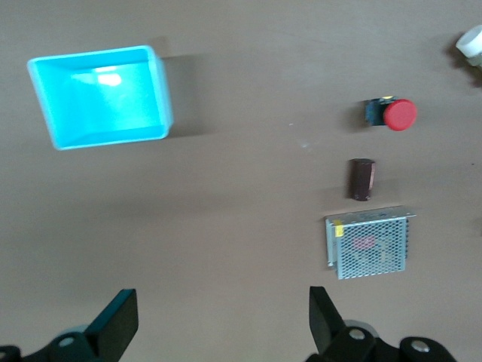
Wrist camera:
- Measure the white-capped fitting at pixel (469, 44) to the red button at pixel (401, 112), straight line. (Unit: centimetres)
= 14.5
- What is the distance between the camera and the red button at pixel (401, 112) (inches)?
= 14.1
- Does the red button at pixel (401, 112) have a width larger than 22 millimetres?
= Yep
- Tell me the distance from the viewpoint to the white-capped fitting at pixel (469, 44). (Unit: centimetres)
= 38.5
